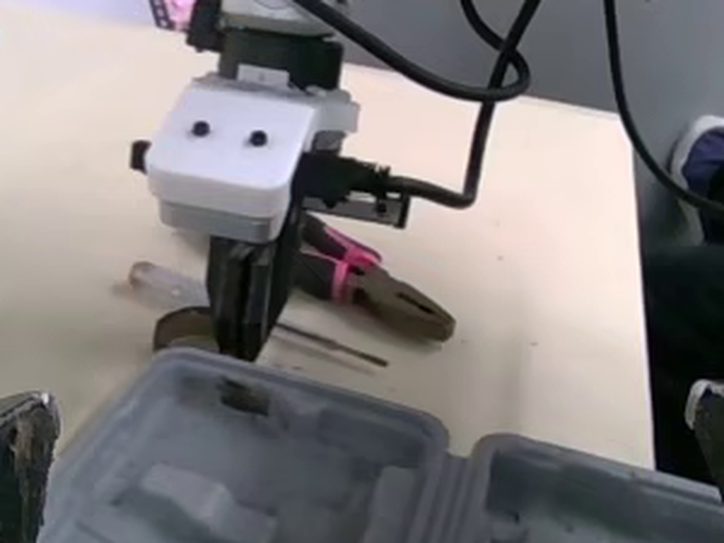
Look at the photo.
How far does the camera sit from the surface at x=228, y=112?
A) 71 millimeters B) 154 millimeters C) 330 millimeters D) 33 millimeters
C
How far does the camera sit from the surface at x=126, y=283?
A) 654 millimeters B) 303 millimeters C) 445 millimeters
C
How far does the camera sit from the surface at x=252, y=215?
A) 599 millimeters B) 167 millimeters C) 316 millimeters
C
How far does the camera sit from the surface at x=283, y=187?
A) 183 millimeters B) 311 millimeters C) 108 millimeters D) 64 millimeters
B
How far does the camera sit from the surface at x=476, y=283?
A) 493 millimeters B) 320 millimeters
A
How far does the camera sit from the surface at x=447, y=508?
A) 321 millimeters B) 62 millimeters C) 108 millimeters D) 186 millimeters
A
